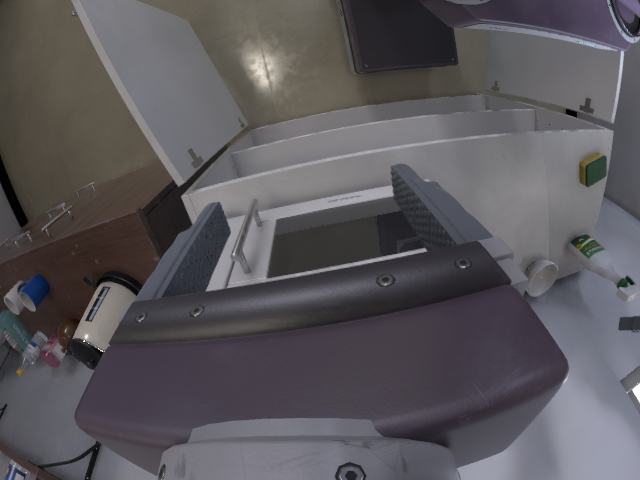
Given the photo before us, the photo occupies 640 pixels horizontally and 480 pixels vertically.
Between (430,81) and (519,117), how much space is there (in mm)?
487

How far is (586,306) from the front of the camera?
0.607 metres

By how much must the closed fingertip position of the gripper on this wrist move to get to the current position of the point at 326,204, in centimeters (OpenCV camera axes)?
(2.0, -3.6, 32.3)

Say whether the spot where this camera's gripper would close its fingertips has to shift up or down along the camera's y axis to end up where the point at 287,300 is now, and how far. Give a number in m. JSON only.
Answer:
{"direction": "down", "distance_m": 0.041}

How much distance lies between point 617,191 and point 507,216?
1158mm

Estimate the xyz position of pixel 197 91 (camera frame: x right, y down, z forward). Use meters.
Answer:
(-0.363, -0.440, 0.735)

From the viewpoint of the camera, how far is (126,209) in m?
0.617

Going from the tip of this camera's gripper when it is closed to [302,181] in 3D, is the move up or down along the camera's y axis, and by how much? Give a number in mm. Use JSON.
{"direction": "up", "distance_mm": 82}

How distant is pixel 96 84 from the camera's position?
1.003 metres

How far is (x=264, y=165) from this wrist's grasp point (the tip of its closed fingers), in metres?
0.725

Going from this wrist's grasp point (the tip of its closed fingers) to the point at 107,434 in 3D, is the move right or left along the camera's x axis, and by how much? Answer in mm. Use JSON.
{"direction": "left", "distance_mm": 38}

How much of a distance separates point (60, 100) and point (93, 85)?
26.9 cm

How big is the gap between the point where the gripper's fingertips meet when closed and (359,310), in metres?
0.129

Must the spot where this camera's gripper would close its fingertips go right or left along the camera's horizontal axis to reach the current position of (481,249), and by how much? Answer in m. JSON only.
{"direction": "right", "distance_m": 0.052}

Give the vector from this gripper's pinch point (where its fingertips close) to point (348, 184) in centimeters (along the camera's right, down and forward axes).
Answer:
(6.2, -7.8, 35.4)

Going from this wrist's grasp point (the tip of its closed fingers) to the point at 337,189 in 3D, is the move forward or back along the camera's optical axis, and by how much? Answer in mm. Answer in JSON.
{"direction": "forward", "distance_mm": 359}

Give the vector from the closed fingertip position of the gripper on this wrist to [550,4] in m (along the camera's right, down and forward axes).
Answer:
(0.318, -0.290, 0.025)

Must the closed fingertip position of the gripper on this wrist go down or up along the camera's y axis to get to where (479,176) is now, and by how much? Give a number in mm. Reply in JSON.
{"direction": "up", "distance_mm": 106}

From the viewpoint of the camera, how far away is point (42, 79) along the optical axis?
90.8cm

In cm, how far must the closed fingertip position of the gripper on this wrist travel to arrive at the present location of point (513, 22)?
35.2
